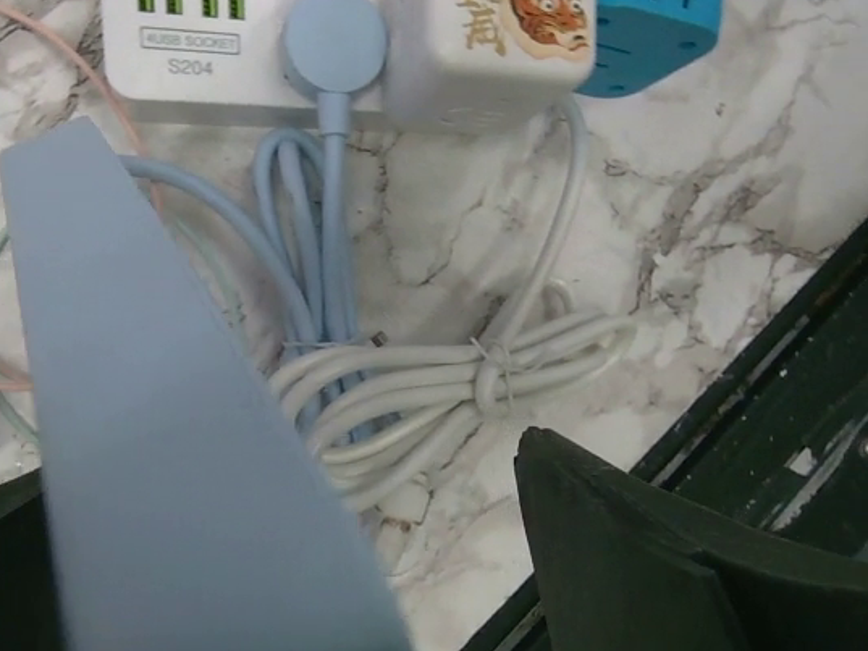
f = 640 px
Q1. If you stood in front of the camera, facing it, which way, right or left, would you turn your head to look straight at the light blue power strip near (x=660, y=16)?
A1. left

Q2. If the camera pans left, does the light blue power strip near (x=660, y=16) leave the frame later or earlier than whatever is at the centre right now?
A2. earlier

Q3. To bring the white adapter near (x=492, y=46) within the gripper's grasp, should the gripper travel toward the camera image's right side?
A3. yes

